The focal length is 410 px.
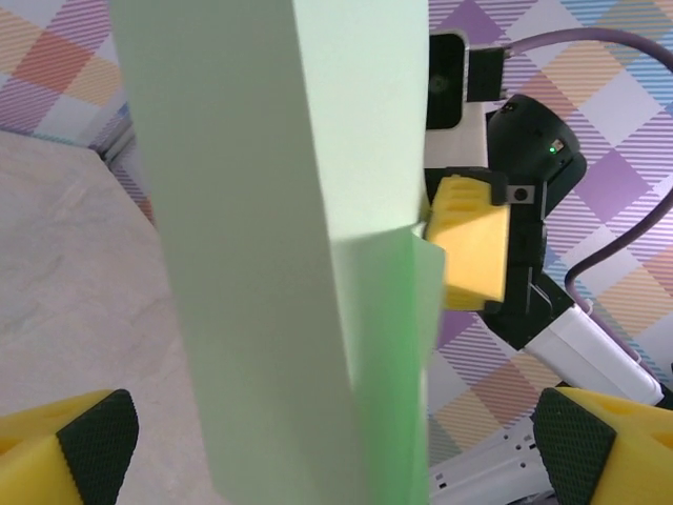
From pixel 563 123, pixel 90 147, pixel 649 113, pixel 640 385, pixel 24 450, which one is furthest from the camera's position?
pixel 90 147

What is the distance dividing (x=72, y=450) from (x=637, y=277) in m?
0.819

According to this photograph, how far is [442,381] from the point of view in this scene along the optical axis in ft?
2.387

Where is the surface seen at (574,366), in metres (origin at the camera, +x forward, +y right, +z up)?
(0.346, 0.207, -0.095)

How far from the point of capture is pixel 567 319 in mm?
317

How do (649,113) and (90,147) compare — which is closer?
(649,113)

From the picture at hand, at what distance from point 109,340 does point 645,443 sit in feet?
1.847

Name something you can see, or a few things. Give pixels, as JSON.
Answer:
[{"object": "sheet", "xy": [263, 263]}]

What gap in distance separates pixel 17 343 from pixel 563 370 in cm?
52.2

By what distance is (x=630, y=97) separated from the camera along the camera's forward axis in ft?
2.115

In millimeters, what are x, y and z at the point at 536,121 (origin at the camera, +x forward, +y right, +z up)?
(251, 127, 81)

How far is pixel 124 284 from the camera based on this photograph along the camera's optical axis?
1.999ft

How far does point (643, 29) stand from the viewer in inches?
24.82

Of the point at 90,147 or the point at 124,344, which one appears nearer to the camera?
the point at 124,344

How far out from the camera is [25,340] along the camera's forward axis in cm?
42.7

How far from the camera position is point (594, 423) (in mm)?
73

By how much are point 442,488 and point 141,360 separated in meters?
0.394

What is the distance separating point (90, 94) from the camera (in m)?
0.732
